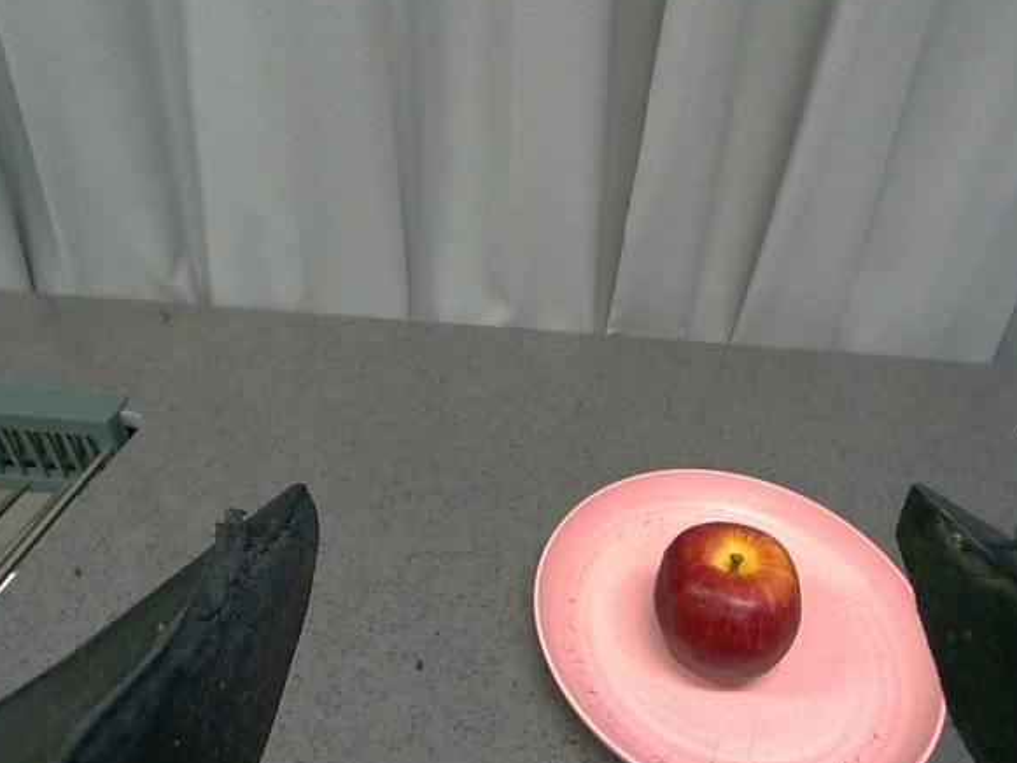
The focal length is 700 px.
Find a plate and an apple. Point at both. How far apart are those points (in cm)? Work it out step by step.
Plate: pixel (849, 709), depth ≈ 37.2 cm
Apple: pixel (725, 583), depth ≈ 35.4 cm
Gap across the image ≈ 10.3 cm
Depth gap = 37.2 - 35.4 = 1.8 cm
Distance = √(gap across the image² + depth gap²) = √(10.3² + 1.8²) = 10.5 cm
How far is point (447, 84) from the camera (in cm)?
59.2
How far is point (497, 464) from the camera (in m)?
0.538
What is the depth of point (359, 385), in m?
0.615
